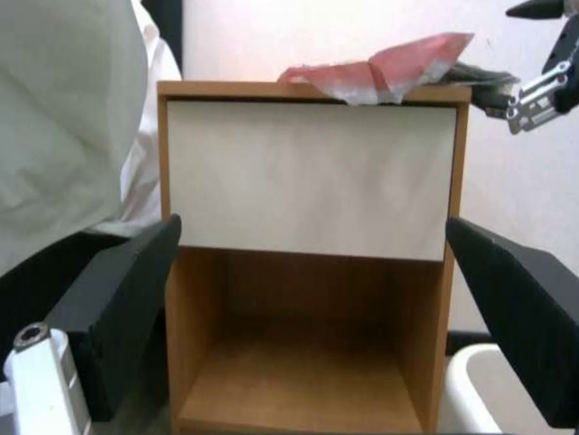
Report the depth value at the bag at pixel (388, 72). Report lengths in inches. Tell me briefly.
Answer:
The range from the camera to the bag at pixel (388, 72) is 10.8 in.
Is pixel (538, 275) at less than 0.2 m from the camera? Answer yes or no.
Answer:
yes
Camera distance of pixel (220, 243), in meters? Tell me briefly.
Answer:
The z-distance from the camera to pixel (220, 243) is 0.437 m.
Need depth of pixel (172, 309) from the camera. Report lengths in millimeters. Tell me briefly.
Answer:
The z-distance from the camera to pixel (172, 309) is 461 mm.
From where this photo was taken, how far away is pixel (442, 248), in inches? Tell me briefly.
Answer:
Pixel (442, 248) sits 16.4 in from the camera.
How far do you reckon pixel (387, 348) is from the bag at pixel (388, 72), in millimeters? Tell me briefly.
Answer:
Measured point to point, pixel (387, 348) and the bag at pixel (388, 72) are 497 mm apart.
